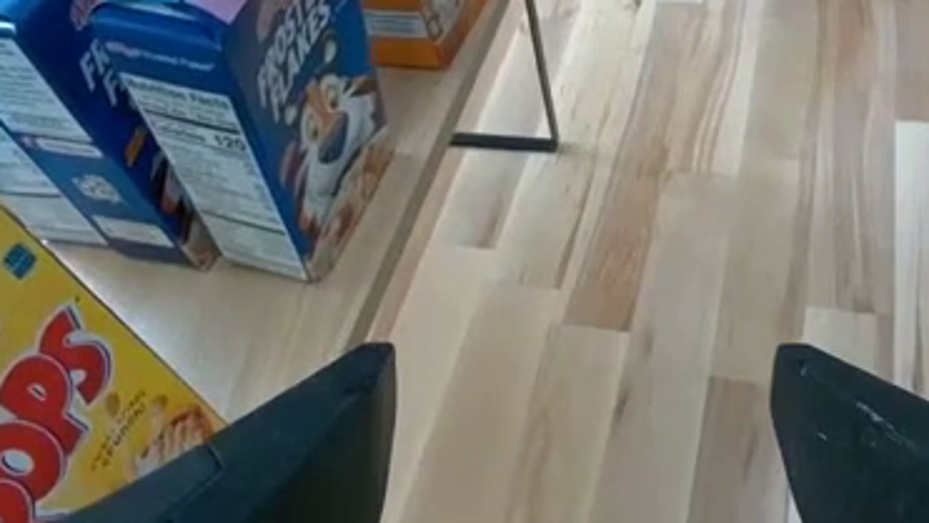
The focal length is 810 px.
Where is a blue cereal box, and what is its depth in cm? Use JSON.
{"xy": [241, 56], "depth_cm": 22.0}
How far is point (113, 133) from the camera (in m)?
0.264
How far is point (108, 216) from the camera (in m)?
0.304
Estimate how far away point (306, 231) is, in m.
0.287
